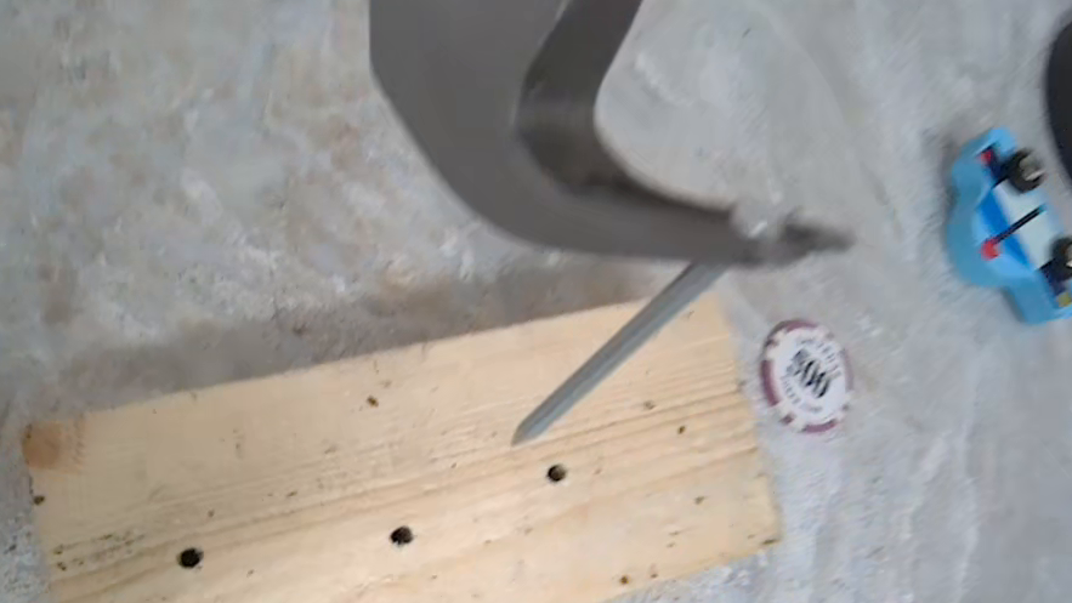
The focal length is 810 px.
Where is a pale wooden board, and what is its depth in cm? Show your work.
Pixel: (281, 472)
Endpoints: (57, 602), (756, 445)
Size in pixels = √((756 − 57)² + (602 − 445)²) = 716 px
Real size ≈ 19.2 cm
Distance = focal length × real size / size in pixels = 810 × 19.2 / 716 = 21.7 cm
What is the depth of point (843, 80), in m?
0.330
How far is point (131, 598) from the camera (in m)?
0.184
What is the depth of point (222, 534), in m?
0.193
